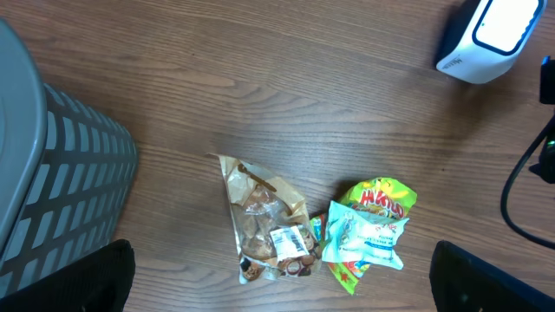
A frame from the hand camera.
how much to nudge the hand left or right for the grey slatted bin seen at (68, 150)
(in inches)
left 6.2 in

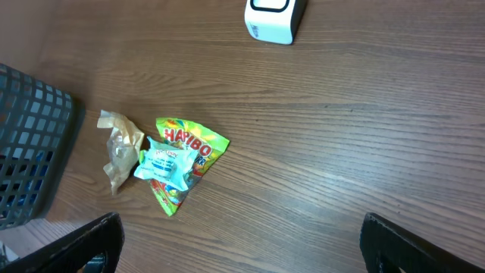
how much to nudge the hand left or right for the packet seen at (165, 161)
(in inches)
left 5.1 in

